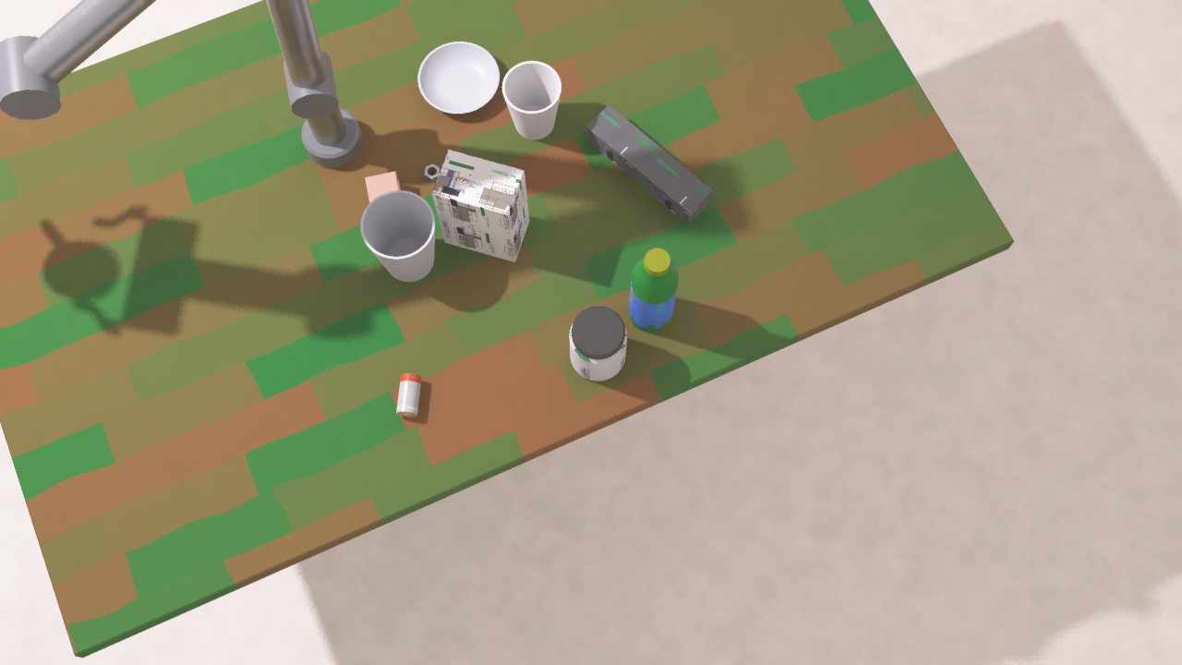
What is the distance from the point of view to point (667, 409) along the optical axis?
2449 mm

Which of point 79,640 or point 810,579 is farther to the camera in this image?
point 810,579

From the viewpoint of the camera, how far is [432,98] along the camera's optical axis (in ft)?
5.76

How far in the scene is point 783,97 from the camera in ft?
5.81

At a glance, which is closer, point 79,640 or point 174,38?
point 79,640

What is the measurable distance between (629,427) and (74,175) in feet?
3.63

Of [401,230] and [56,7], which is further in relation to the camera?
[56,7]

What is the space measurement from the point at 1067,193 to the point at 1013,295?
0.829 ft

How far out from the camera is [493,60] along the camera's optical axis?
5.784 feet

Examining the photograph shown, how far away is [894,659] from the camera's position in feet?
7.55

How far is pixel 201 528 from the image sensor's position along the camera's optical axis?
1580mm

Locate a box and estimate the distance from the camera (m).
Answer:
(648, 164), 1.698 m

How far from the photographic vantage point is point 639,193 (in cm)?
172.5

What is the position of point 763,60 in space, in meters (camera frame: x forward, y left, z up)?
(1.791, -0.238, 0.375)

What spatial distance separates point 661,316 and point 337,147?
48.7 cm

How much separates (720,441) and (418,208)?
3.264 ft

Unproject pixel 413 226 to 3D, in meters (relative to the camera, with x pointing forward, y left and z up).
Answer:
(1.673, 0.229, 0.136)

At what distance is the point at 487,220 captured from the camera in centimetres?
158.5

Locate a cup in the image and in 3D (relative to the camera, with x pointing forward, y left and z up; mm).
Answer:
[401, 234], at (1688, 247, 128)
